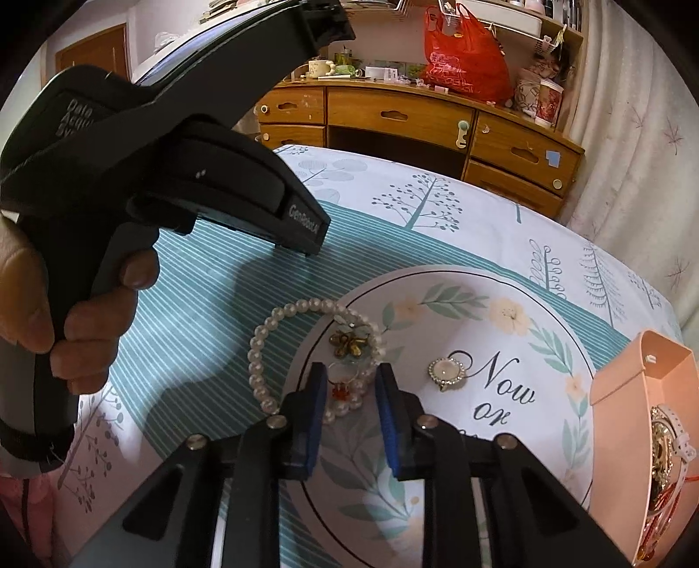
which farther the surface at (295, 238) or the surface at (449, 199)	surface at (449, 199)
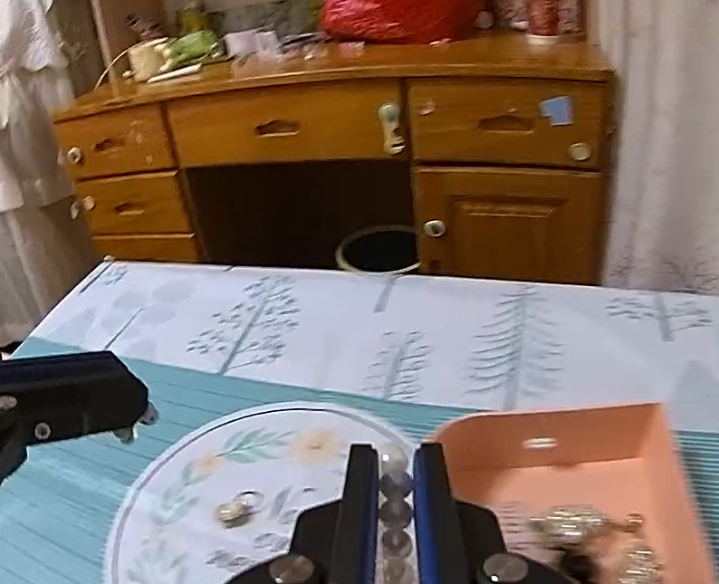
which farther the surface at (655, 419) or the surface at (165, 18)	surface at (165, 18)
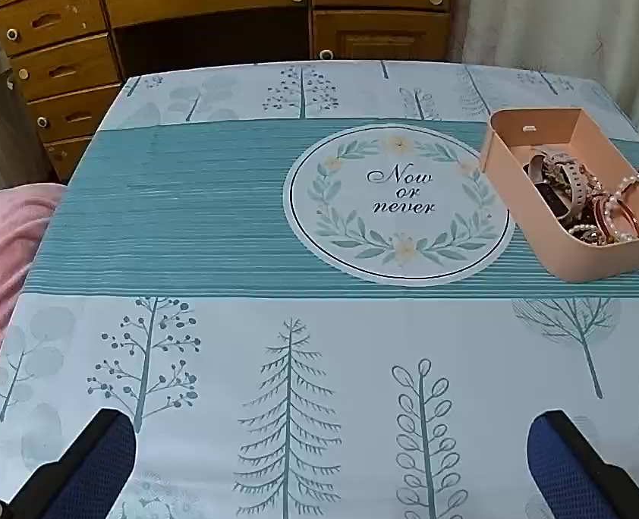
which farther the surface at (345, 201) or the surface at (28, 209)	surface at (28, 209)
